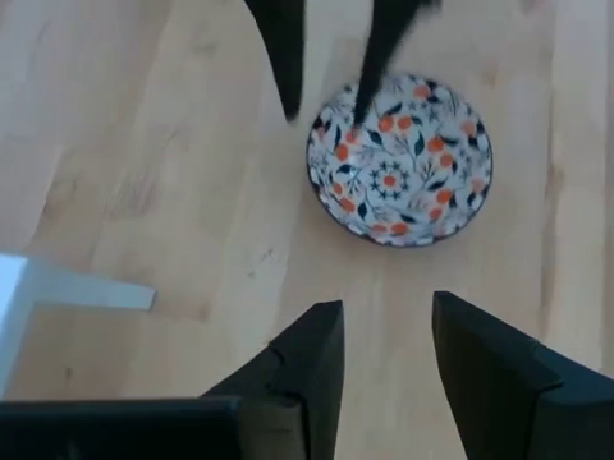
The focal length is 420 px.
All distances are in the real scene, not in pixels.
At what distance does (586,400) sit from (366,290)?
0.816ft

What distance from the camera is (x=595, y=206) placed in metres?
0.30

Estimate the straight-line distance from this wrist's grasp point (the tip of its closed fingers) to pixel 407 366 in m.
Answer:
0.20

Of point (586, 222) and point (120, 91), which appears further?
point (120, 91)

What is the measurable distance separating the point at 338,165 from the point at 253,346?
5.60 inches

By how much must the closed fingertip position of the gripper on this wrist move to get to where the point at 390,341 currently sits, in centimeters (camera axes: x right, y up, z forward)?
(3.9, -5.9, 17.9)

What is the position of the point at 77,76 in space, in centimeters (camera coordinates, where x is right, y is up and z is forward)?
(-18.5, 12.5, 35.2)

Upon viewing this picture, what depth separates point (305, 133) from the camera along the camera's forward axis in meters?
0.33

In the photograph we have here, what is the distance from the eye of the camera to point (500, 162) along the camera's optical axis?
316mm

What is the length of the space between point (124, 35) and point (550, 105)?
1.184 feet

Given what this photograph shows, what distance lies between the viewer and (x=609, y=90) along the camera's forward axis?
0.33 metres

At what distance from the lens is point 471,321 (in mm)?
83

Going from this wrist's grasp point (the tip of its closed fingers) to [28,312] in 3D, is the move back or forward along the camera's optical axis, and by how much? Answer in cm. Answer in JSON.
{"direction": "forward", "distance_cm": 7.0}

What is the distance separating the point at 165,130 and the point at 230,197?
3.03 inches

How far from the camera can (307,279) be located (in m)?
0.30

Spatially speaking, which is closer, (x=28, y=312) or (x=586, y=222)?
(x=28, y=312)

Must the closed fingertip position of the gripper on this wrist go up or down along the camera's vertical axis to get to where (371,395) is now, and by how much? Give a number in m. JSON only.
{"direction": "down", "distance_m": 0.093}

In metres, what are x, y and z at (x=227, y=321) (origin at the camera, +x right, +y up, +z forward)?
(-0.055, -0.064, 0.297)

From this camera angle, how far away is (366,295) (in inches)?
11.65

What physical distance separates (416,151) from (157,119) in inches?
8.04

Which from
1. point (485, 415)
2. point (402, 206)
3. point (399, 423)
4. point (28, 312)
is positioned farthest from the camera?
point (402, 206)

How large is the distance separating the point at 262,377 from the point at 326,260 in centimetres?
24.0

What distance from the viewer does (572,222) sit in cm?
30.1

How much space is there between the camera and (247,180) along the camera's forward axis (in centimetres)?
32.2

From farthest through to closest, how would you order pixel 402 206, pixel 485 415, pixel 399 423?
pixel 402 206 → pixel 399 423 → pixel 485 415

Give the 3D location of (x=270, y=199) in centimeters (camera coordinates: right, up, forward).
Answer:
(-2.7, 2.3, 31.8)
